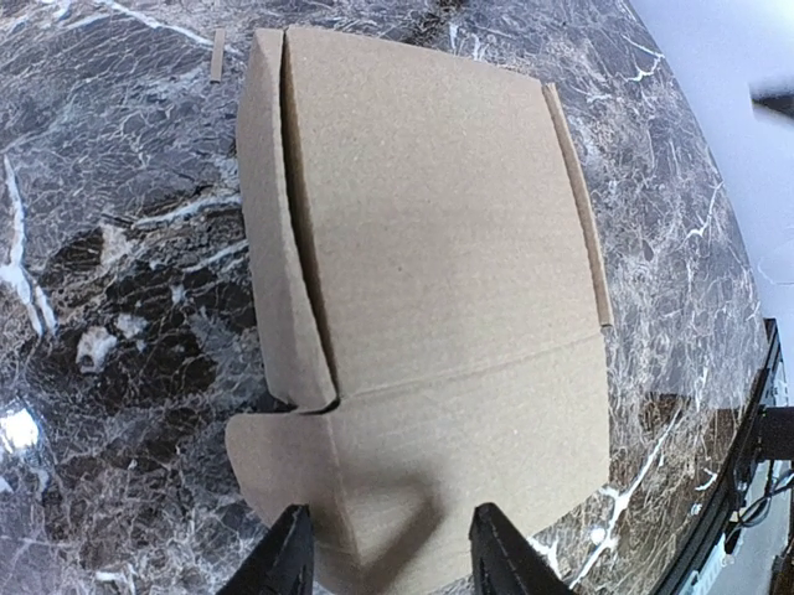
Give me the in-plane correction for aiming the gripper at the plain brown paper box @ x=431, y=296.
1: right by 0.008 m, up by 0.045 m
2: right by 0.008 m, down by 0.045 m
1
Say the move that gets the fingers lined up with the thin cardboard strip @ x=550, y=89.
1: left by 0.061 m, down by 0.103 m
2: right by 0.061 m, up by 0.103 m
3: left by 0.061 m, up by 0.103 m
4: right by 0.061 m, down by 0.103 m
2
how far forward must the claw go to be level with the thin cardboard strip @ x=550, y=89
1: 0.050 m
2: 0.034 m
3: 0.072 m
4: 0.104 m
4
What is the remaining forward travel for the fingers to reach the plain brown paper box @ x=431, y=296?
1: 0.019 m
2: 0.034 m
2
